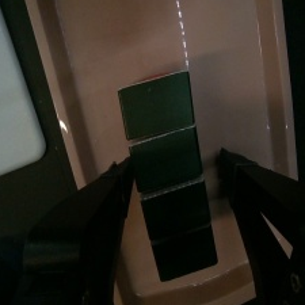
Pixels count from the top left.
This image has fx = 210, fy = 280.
The estimated depth of the sushi roll at (x=166, y=170) from the camera is 12 centimeters.
The overall length of the sushi roll at (x=166, y=170) works out to 4 centimeters.
